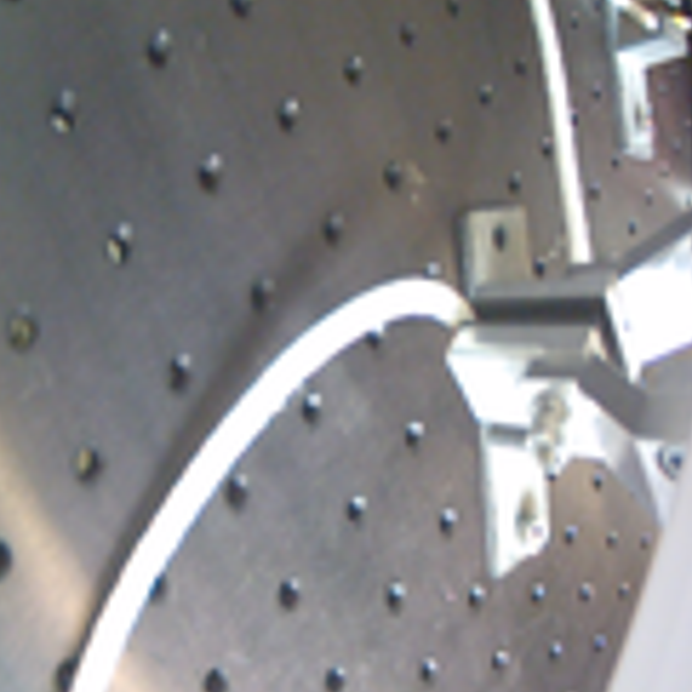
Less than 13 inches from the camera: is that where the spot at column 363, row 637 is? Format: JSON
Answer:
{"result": true}
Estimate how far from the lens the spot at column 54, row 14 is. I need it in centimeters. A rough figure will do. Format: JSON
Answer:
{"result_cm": 11}
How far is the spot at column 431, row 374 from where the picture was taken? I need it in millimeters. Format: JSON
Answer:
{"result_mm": 171}
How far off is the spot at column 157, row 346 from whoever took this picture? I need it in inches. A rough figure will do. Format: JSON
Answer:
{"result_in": 5}
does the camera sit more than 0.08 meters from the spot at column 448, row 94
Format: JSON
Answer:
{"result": true}
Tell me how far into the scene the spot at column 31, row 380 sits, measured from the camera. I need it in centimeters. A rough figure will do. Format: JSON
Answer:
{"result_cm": 11}
